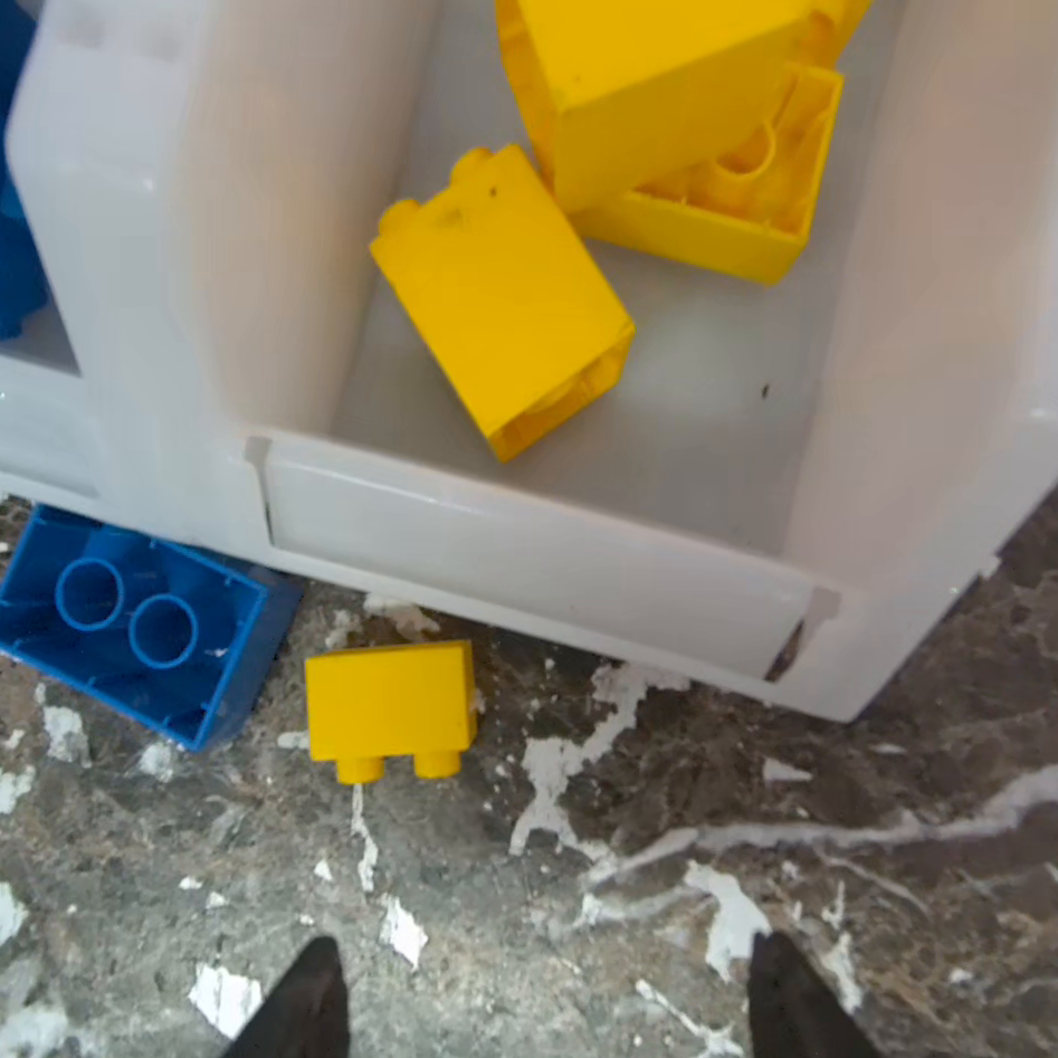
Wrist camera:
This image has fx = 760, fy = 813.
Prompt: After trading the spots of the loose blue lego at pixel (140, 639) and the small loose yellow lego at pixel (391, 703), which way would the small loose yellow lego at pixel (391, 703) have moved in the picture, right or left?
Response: left

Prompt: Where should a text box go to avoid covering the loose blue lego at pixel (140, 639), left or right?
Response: right

